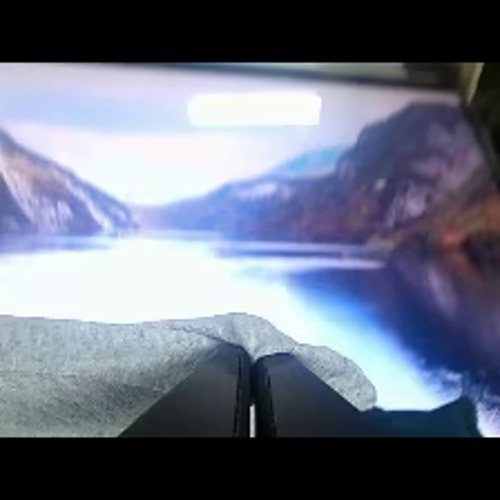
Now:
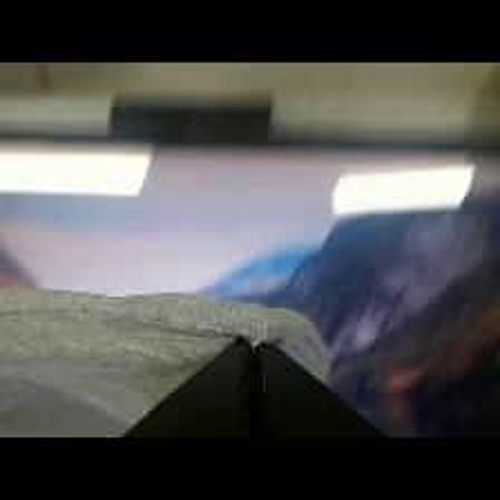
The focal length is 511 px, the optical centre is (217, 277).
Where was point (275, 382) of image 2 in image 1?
on the gripper
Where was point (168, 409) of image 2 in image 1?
on the gripper
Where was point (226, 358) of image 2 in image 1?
on the gripper
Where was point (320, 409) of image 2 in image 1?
on the gripper
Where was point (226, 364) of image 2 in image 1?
on the gripper
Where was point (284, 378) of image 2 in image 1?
on the gripper
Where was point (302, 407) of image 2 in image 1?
on the gripper
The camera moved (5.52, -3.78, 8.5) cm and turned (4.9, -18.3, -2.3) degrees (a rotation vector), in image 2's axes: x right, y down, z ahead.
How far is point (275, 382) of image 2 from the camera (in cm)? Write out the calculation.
In image 1: it moves with the camera, so can't triangulate
Depth ≈ 13.2 cm
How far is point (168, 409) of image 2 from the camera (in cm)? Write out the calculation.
In image 1: it moves with the camera, so can't triangulate
Depth ≈ 11.2 cm
